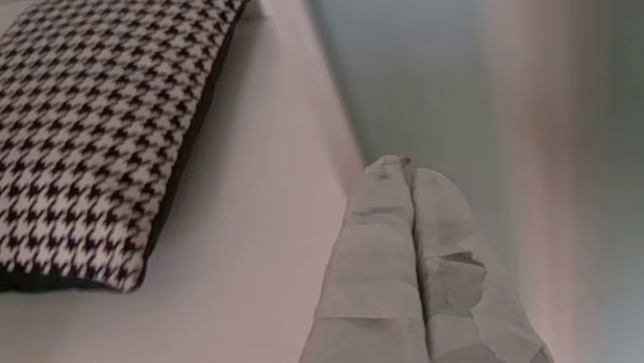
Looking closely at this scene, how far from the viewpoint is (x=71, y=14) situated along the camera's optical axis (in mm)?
729

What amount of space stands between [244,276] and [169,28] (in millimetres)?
278

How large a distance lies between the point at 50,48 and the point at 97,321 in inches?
10.98

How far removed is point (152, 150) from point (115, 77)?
0.094 meters

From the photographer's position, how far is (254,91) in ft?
2.420

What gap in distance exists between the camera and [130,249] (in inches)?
20.63

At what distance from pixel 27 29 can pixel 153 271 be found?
1.009 feet

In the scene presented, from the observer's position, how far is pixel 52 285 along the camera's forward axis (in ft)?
1.861

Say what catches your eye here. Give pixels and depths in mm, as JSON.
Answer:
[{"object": "pillow", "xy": [28, 148], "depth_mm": 585}]

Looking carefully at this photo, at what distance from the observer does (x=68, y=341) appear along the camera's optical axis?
0.584 m

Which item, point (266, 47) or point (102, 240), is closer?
point (102, 240)

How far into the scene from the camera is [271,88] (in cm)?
73.2

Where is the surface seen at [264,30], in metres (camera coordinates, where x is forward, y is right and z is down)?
(0.792, -0.065, -0.173)

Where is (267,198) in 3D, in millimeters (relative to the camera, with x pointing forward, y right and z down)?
(629, -50, 17)

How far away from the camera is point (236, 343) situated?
0.534 m

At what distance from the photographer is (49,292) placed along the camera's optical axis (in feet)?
2.041
